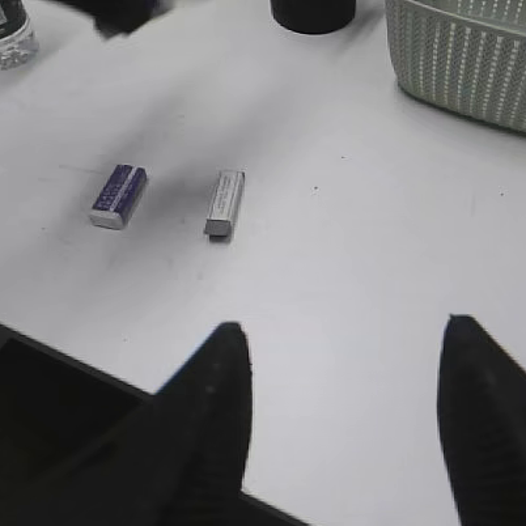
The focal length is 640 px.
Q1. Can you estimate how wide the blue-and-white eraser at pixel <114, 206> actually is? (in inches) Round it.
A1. approx. 1in

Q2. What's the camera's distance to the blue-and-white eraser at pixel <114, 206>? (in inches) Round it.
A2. approx. 16in

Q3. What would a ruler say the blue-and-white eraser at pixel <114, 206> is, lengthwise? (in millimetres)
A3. approx. 48mm

